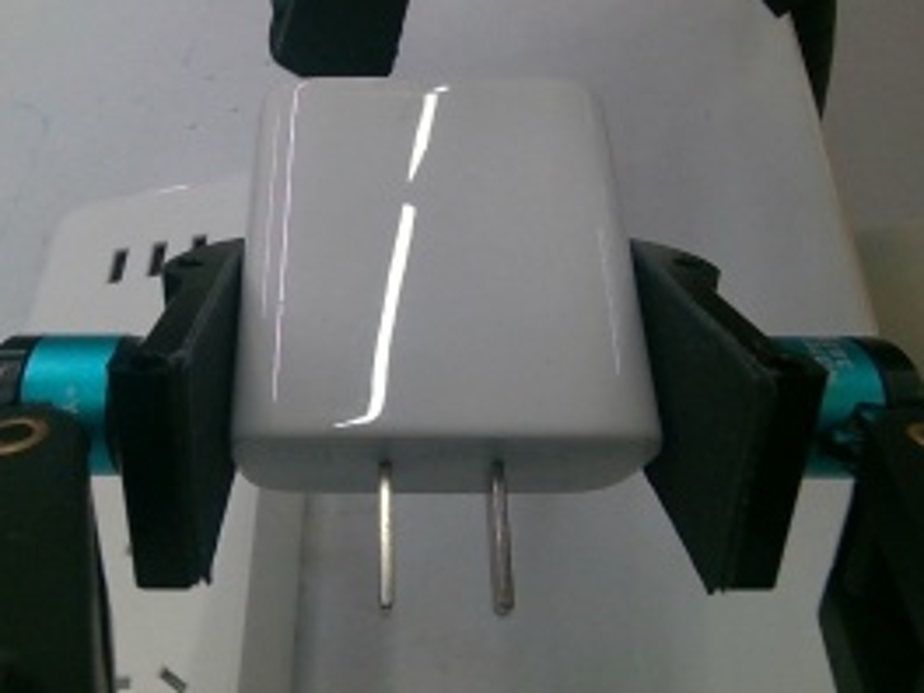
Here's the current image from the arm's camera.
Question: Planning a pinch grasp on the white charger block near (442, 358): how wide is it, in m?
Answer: 0.042 m.

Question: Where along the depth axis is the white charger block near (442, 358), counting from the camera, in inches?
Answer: 3.0 in.

